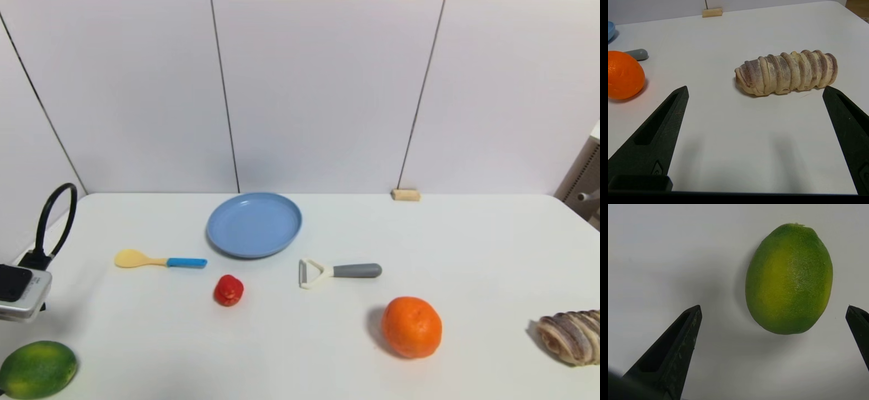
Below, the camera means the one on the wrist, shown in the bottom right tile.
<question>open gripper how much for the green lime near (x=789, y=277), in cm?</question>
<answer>roughly 6.2 centimetres</answer>
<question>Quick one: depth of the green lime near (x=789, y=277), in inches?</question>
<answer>The depth is 5.1 inches.</answer>
